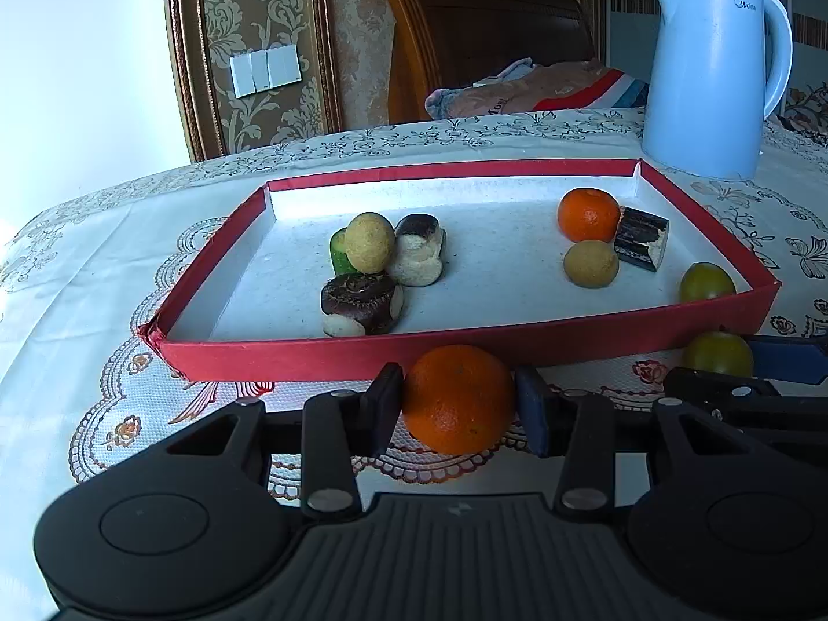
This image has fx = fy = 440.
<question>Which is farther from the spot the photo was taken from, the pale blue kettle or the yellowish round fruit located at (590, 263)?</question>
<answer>pale blue kettle</answer>
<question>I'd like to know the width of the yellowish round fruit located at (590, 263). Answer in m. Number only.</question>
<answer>0.031</answer>
